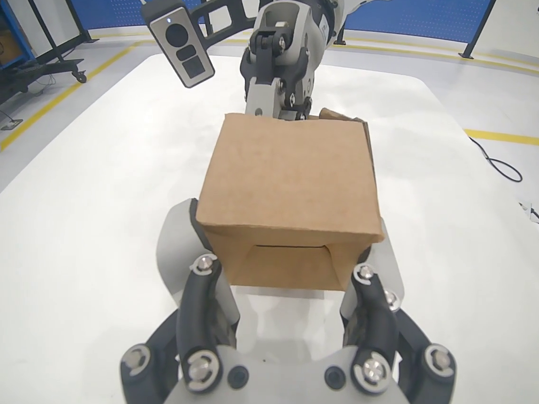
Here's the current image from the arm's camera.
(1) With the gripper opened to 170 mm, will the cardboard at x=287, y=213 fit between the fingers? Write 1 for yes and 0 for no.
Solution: 1
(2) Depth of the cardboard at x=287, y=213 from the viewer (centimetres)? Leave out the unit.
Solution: 9.6
